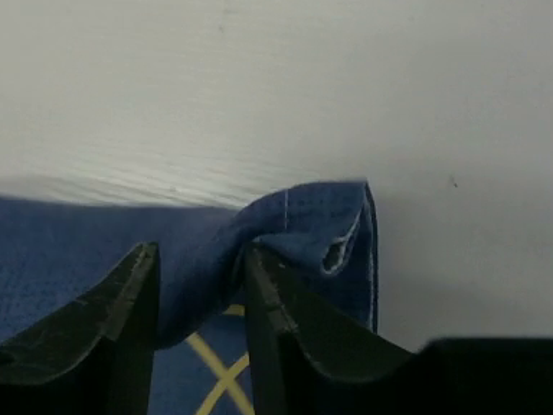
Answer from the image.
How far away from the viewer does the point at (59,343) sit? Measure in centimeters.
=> 7.8 centimeters
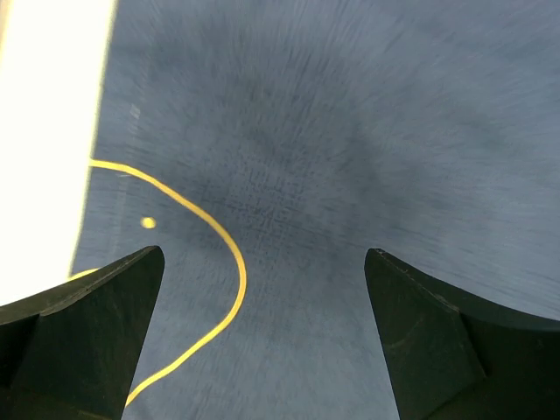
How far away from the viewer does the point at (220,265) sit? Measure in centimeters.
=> 18.9 centimeters
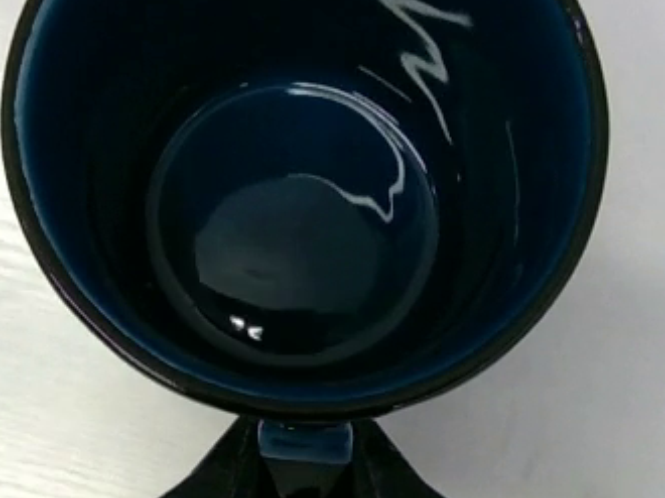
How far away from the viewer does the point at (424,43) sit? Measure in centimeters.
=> 15.1 centimeters
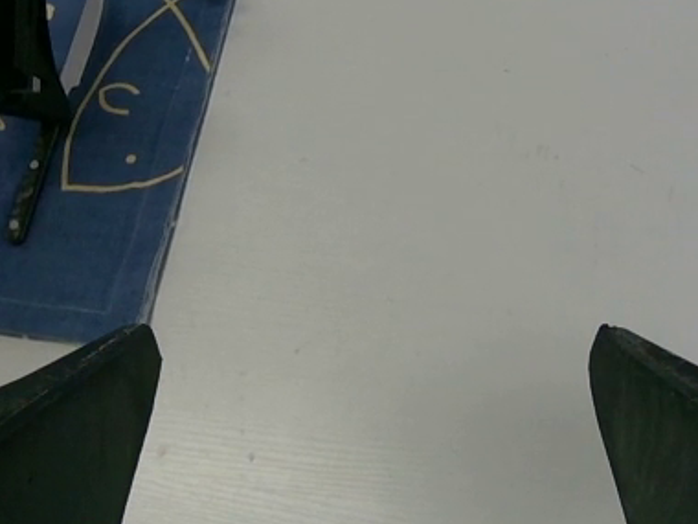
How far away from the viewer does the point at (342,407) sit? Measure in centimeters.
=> 43.2 centimeters
